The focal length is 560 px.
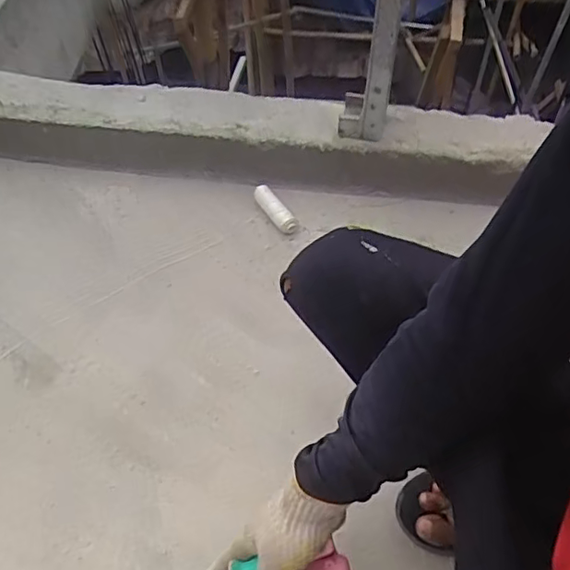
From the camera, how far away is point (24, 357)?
32.07 inches

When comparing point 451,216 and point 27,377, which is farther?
point 451,216

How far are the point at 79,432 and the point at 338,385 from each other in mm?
353

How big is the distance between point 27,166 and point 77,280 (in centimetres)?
27.3

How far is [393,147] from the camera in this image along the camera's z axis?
3.052 ft

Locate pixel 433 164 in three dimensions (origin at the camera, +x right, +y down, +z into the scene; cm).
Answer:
(24.6, -19.9, 92.6)

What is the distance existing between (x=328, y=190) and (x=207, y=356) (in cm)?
36.8

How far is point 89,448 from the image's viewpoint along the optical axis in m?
0.74

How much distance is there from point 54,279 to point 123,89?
14.42 inches

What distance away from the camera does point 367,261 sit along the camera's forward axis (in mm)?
524

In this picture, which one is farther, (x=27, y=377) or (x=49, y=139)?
(x=49, y=139)

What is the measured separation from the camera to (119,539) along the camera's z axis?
0.69m

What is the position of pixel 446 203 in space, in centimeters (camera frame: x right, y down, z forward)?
(27.2, -13.7, 94.2)

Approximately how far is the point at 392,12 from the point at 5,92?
0.69 metres

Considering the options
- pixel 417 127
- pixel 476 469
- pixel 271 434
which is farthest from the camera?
pixel 417 127

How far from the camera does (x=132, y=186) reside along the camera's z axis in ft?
3.28

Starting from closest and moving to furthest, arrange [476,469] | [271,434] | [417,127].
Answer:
[476,469] → [271,434] → [417,127]

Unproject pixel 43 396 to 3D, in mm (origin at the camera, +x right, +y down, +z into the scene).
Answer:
(-336, 155, 782)

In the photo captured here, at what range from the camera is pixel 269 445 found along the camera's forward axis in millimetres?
739

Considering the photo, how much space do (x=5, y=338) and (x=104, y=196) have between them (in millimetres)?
297

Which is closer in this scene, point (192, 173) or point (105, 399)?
point (105, 399)

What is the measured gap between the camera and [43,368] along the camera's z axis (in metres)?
0.80

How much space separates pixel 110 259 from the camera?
92.2cm
